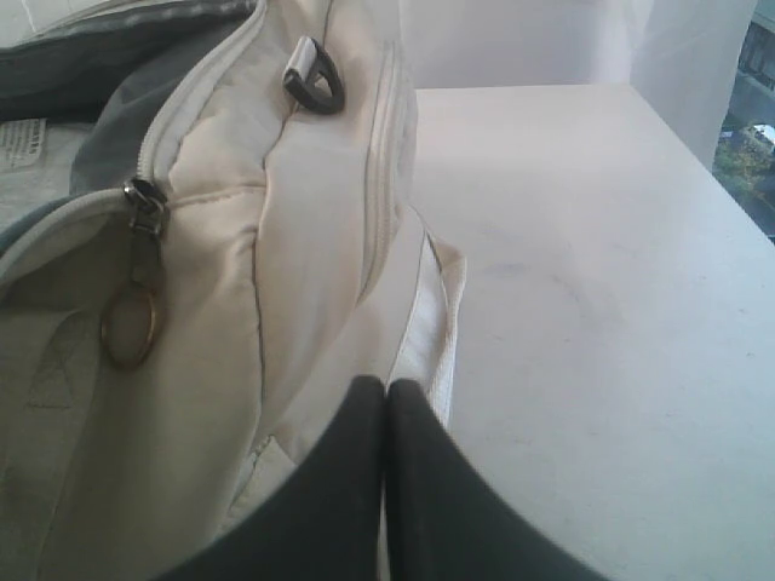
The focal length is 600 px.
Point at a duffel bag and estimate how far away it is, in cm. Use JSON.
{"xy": [303, 241], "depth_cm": 18.6}
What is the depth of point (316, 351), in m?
0.192
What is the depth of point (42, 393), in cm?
20.2
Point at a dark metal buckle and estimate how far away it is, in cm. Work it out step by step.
Location: (317, 73)
Opposite edges: (292, 54), (339, 111)
Span in pixels = sqrt((339 - 292)^2 + (111 - 54)^2) = 74 px
True span: about 3.1 cm
Depth = focal length * true span / span in pixels = 600 * 3.1 / 74 = 25.1 cm
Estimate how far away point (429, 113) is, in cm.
65.3
